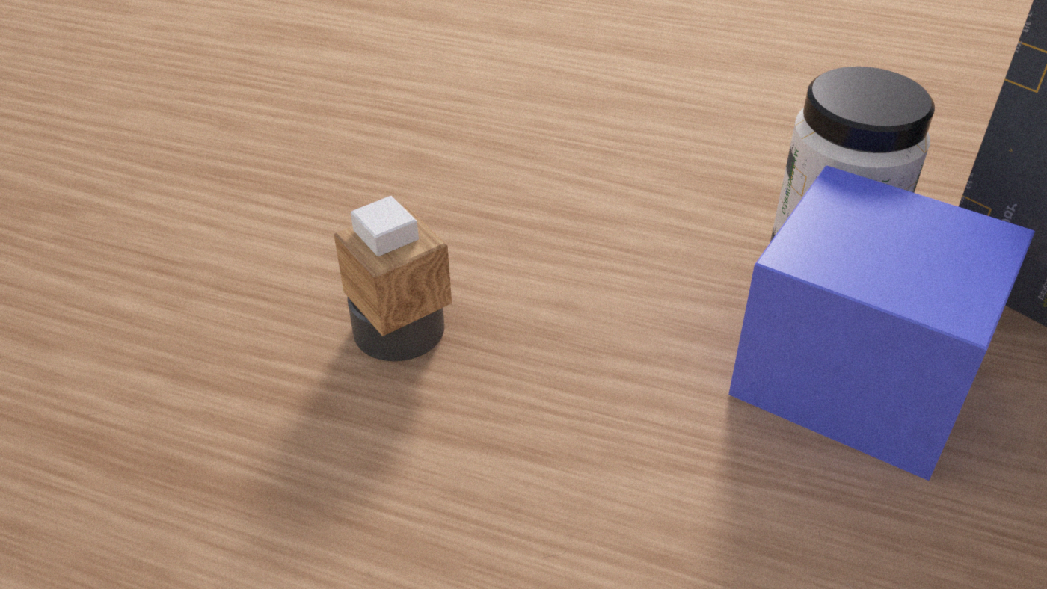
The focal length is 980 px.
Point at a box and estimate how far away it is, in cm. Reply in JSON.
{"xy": [875, 316], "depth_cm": 39.1}
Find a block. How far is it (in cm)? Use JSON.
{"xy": [395, 278], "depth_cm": 44.0}
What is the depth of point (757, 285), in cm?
41.5
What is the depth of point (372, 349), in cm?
47.9
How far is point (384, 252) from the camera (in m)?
0.440
